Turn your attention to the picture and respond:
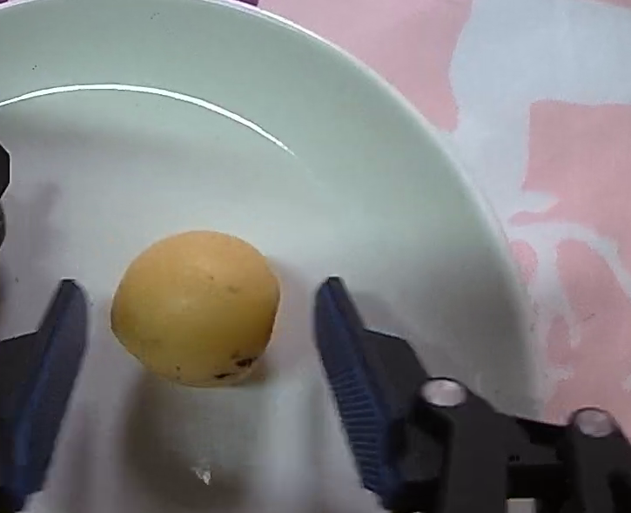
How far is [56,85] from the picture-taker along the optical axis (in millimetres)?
152

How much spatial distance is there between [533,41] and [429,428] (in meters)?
0.155

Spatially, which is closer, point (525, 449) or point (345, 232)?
point (525, 449)

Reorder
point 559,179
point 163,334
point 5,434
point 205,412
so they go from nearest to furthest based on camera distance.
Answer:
point 5,434 → point 163,334 → point 205,412 → point 559,179

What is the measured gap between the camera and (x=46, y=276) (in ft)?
0.471

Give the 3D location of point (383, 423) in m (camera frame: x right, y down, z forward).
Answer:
(0.011, 0.027, 0.082)

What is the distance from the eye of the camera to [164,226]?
15.0 cm

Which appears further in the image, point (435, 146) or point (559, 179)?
point (559, 179)

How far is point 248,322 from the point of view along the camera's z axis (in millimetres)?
116

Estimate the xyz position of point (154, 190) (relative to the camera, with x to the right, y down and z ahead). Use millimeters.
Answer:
(-47, -19, 152)

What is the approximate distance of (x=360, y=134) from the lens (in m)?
0.139

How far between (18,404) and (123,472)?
6.6 centimetres

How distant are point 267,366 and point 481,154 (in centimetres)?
9.1

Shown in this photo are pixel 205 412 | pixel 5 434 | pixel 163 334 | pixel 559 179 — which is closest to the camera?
pixel 5 434

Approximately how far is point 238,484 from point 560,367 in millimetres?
93

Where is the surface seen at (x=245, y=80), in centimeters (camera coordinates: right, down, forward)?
(-1.9, -5.0, 14.7)

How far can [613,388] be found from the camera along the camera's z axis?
0.454 feet

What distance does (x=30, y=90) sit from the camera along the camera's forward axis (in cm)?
15.1

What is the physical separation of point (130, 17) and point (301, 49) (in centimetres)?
5.6

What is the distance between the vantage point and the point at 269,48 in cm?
14.3

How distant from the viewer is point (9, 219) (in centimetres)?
14.8

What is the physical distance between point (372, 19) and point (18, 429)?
173 millimetres
